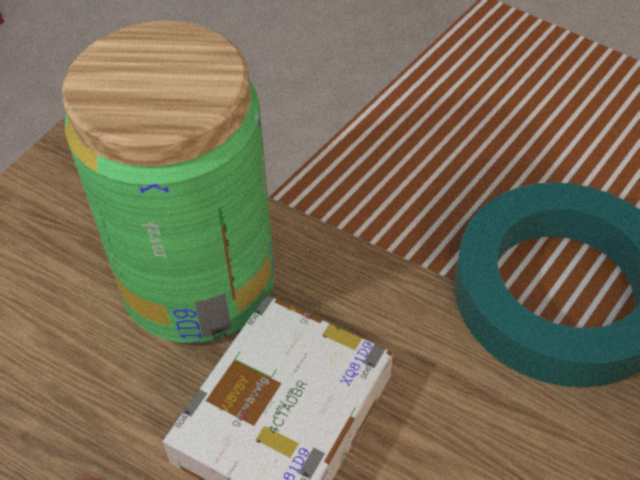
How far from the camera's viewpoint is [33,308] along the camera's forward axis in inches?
17.96

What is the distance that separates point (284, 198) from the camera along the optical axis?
0.506m

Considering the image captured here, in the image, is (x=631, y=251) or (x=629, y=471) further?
(x=631, y=251)

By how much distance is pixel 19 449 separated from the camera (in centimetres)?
40.6

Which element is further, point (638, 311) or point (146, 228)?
point (638, 311)

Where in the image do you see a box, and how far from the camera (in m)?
[280,400], 0.393 m

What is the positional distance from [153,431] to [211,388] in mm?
40

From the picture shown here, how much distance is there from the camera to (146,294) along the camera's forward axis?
0.406 metres

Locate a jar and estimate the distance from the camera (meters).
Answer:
(174, 175), 0.340 meters

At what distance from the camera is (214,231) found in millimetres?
372

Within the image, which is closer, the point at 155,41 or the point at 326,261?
the point at 155,41

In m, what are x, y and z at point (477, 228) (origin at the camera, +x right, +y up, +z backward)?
(0.084, 0.006, -0.456)

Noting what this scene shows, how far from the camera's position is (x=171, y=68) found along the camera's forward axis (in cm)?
35.2

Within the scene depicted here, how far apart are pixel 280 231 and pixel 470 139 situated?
13.9cm

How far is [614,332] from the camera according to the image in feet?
1.361

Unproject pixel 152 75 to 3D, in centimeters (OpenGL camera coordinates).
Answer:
(-6.9, 6.7, -35.0)

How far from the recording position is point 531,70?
0.574 meters

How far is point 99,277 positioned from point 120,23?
1662 mm

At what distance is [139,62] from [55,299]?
164mm
